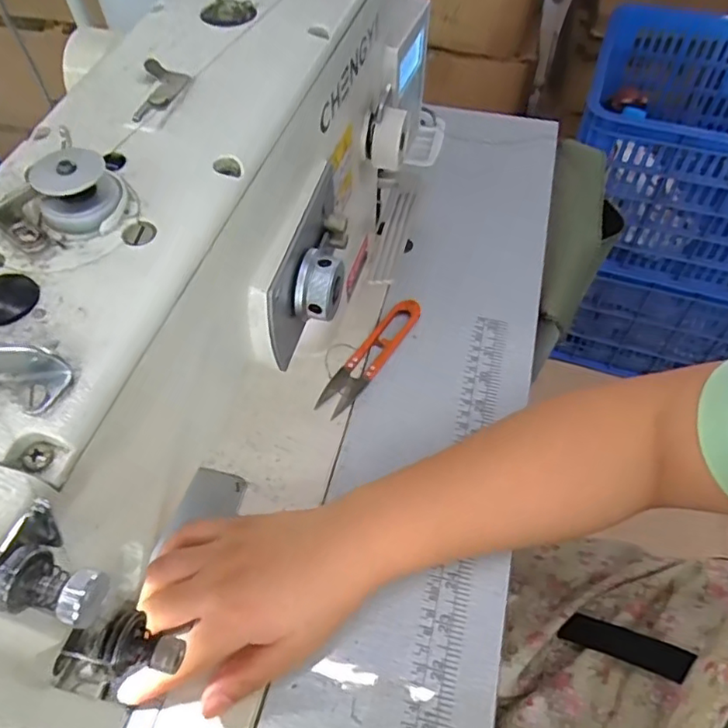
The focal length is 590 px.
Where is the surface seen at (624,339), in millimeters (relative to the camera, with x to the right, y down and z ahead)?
(563, -53, 1267)

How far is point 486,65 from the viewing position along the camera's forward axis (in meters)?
1.404

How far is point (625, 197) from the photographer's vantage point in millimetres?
1038

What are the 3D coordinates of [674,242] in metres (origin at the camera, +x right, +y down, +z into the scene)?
(0.567, -0.222, 1.071)

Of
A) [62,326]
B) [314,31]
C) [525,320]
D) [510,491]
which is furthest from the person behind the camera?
[525,320]

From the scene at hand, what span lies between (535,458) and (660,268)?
0.941 metres

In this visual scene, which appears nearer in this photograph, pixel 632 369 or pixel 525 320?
pixel 525 320

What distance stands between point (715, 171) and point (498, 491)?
0.884 metres

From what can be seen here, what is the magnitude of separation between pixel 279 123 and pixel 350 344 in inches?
8.61

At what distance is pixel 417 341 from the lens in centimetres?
46.5

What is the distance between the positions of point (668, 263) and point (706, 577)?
0.777 m

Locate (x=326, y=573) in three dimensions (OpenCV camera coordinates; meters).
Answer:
(-0.020, 0.113, 0.317)

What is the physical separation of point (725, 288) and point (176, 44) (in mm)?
1125

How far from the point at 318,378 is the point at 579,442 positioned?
197mm

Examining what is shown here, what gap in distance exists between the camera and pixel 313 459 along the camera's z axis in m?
0.406

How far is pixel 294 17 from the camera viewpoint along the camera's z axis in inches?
11.51

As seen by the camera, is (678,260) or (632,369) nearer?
(678,260)

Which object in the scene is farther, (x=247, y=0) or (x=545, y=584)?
(x=545, y=584)

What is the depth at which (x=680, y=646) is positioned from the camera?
1.409ft

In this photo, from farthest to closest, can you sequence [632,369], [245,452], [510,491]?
[632,369]
[245,452]
[510,491]

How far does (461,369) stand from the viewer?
45.2 cm

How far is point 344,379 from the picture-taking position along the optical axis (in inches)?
17.45

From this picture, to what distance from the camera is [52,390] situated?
0.171 m
